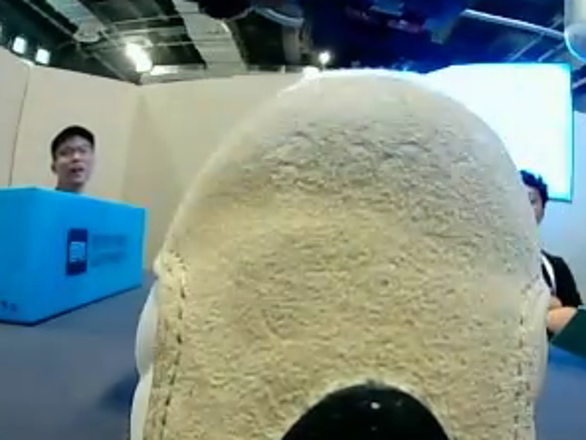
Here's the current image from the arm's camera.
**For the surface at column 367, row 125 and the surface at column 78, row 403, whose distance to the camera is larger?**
the surface at column 78, row 403

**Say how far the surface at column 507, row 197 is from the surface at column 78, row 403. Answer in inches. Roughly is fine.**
9 inches

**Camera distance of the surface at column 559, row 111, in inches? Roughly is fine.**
61 inches

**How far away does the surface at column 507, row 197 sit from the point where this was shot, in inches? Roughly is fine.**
3 inches

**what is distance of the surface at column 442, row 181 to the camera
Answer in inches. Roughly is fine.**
3 inches

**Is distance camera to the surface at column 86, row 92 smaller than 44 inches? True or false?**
false

